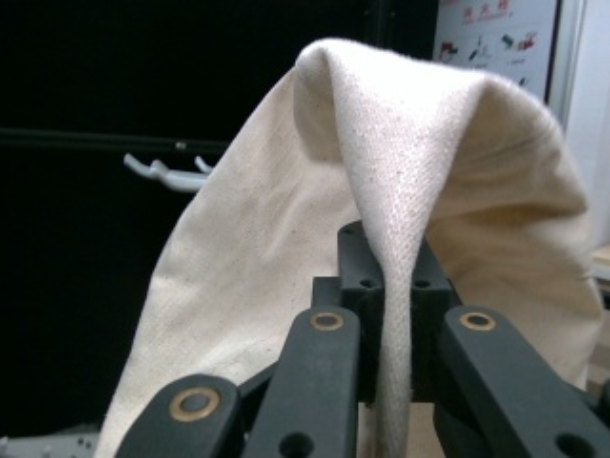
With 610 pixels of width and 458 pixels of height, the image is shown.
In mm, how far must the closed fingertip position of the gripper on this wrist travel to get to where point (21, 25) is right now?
1249

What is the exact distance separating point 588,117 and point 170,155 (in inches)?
49.08

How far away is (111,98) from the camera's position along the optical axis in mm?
1156

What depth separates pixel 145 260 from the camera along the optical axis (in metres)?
1.30

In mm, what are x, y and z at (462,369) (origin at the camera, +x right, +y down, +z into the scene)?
(24, 22, 62)

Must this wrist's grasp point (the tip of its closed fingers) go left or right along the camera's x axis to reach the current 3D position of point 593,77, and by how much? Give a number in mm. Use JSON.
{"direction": "right", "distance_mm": 826}

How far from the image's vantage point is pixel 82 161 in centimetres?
115.3

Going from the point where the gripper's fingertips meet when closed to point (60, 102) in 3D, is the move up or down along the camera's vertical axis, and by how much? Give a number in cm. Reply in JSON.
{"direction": "up", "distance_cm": 32.7}

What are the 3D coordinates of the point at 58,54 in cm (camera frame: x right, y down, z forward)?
(-60.9, -43.4, 107.8)

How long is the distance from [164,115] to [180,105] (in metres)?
0.05

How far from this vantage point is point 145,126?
121.4 centimetres

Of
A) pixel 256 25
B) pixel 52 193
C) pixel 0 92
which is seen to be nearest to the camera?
pixel 0 92

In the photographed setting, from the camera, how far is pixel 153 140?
122.4cm

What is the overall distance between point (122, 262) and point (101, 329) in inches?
8.17

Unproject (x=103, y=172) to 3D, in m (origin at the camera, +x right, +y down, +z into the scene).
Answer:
(-0.549, -0.155, 1.186)

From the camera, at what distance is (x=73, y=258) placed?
1190mm

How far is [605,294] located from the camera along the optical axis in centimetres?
94.6

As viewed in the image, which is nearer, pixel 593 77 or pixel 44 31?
pixel 44 31

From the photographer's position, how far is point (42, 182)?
1.11m

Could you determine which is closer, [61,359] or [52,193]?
[52,193]

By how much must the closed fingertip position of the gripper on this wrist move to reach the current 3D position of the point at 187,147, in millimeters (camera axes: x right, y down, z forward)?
(-367, -251, 1169)

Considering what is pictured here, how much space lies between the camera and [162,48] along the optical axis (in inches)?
47.28

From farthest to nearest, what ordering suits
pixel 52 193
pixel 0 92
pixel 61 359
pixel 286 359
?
pixel 61 359
pixel 52 193
pixel 0 92
pixel 286 359

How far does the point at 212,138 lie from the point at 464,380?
1338mm

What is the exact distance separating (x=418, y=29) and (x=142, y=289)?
4.297 feet

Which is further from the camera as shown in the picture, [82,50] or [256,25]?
[256,25]

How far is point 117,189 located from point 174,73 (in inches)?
14.62
